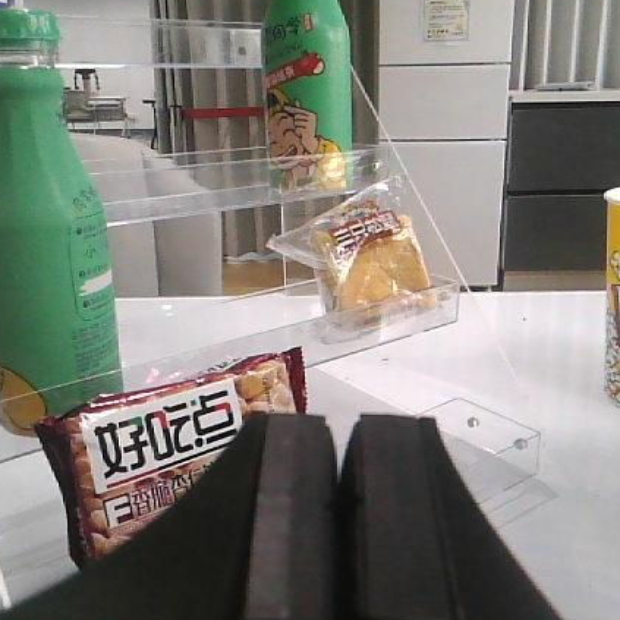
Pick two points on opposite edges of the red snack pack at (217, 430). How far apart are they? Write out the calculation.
Physical size: about 13.4 cm
Opposite edges: (61, 492), (305, 396)
Size in the image = sqrt((305 - 61)^2 + (492 - 396)^2) = 262 px
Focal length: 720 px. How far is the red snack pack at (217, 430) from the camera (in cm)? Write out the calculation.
Distance from the camera = focal length * physical size / size in the image = 720 * 13.4 / 262 = 36.8 cm
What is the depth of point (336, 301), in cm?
48.7
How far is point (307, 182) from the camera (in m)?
0.523
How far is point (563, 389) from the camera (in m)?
0.652
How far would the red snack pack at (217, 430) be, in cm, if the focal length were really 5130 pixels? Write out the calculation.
Distance from the camera = focal length * physical size / size in the image = 5130 * 13.4 / 262 = 262.4 cm
